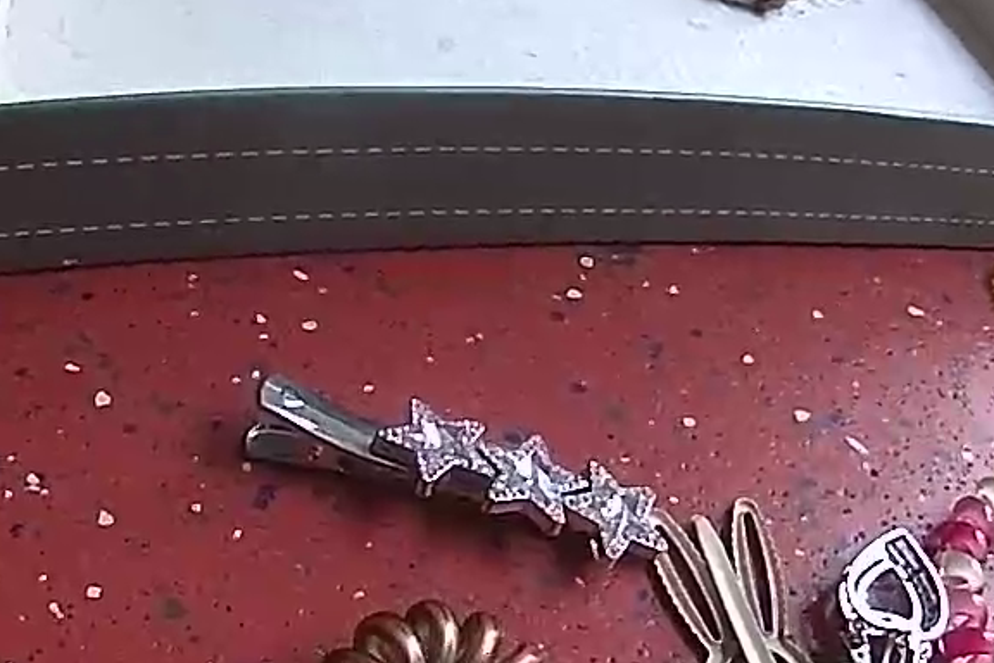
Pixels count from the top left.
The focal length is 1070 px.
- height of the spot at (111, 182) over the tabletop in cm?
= 2.0
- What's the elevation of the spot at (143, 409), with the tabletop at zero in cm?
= 0.0
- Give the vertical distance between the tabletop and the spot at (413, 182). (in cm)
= 1.6
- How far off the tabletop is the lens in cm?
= 13.3
